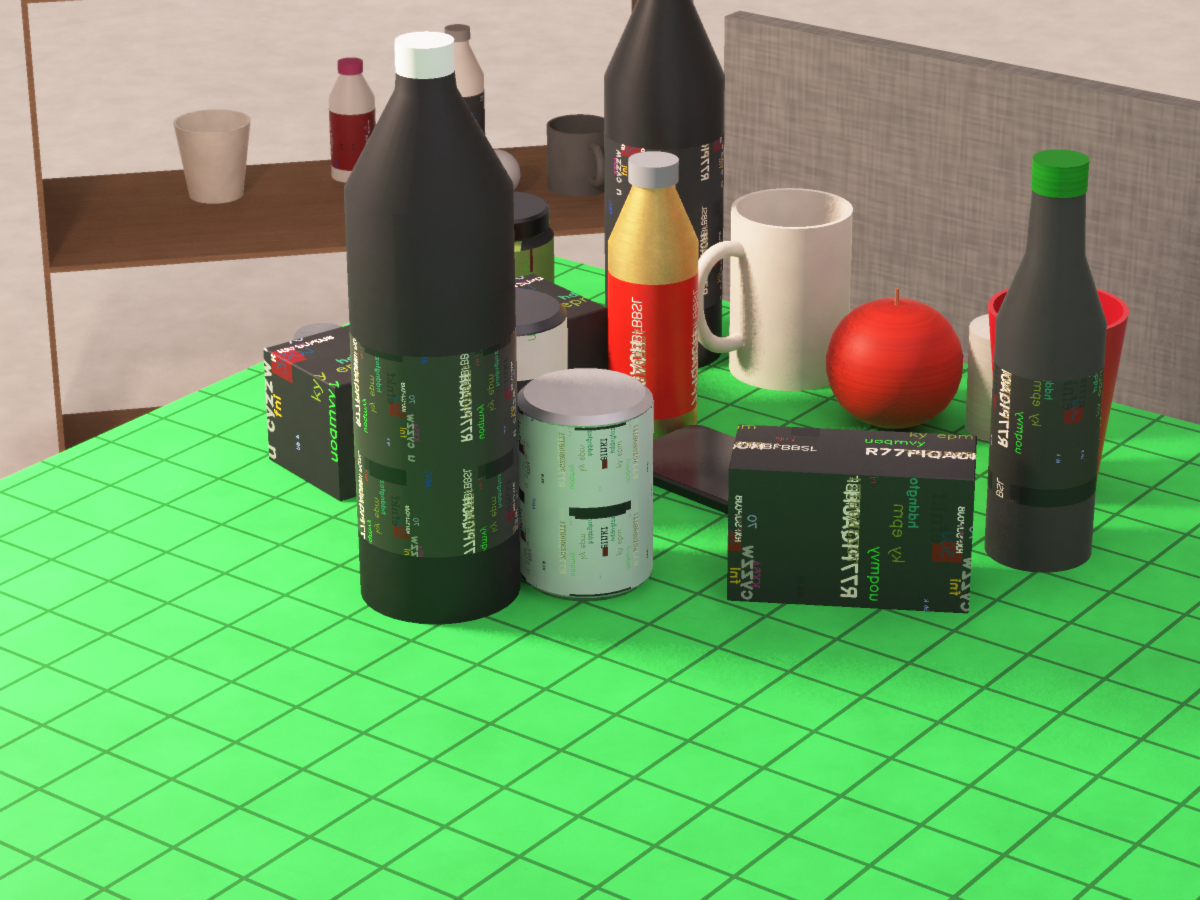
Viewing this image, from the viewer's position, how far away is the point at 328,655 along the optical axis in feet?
5.252

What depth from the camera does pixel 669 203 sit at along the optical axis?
180.5 cm

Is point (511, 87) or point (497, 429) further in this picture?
point (511, 87)

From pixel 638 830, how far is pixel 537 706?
131mm

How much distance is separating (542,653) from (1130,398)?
0.759 m

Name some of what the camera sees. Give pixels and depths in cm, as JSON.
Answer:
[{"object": "can", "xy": [585, 484], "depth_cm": 162.3}, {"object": "box", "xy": [851, 518], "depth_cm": 162.6}]

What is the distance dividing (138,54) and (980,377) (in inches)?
140.80

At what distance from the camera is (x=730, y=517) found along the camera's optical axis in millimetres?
1635

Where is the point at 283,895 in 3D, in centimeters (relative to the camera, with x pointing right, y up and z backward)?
(-14.4, -20.3, -138.8)

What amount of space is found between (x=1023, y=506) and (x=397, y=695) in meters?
0.367

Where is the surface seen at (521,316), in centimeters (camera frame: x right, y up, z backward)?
(-4.4, 7.5, -171.0)

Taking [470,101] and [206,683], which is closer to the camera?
[206,683]

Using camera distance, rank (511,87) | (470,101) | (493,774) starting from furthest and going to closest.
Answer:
(511,87) → (470,101) → (493,774)

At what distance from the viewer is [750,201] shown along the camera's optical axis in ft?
6.356

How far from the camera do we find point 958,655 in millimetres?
1597

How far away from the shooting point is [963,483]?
63.36 inches

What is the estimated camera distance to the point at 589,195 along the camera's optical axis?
11.747ft

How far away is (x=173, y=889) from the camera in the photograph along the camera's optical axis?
1393 millimetres
